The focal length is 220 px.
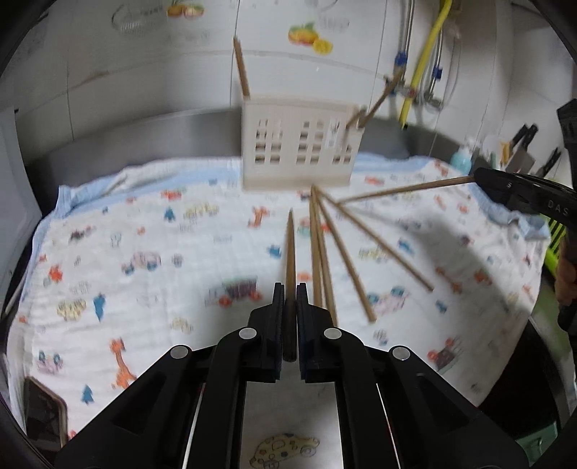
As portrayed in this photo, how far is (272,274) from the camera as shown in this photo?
22.2 cm

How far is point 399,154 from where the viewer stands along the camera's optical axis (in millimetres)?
566

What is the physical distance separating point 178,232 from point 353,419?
26.8 cm

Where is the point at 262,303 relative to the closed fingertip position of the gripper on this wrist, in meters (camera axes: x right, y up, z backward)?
(-0.026, -0.029, -0.065)

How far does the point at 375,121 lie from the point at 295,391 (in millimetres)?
551

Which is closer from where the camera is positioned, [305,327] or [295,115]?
[305,327]

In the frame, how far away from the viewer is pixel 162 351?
0.469ft

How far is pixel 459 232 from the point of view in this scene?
1.067ft

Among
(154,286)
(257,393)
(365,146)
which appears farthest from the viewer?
(365,146)

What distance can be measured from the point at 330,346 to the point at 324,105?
0.970 ft

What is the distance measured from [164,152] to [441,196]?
0.591 m

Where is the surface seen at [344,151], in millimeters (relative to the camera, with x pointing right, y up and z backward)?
(86, 132, -334)

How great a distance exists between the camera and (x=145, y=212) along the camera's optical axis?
272mm

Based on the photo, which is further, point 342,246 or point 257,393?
point 342,246

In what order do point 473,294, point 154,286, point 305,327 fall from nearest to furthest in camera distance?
point 305,327, point 154,286, point 473,294

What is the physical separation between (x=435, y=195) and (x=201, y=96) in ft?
1.720

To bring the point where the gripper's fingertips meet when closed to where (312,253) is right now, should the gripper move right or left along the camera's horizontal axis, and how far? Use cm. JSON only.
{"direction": "right", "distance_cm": 2.4}

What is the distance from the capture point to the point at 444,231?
0.322 m

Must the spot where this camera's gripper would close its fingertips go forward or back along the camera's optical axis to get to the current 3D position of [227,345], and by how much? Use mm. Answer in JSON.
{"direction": "back", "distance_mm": 63}

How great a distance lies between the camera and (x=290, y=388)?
13.9 centimetres

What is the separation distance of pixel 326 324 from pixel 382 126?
54.6 centimetres

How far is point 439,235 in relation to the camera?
1.019 ft

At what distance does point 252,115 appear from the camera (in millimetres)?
261

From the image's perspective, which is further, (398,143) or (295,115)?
(398,143)

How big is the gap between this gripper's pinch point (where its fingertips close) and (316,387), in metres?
0.087

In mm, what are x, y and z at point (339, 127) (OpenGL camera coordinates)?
(73, 158, -300)

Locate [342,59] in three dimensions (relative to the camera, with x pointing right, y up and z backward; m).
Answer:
(0.111, 0.372, -0.357)
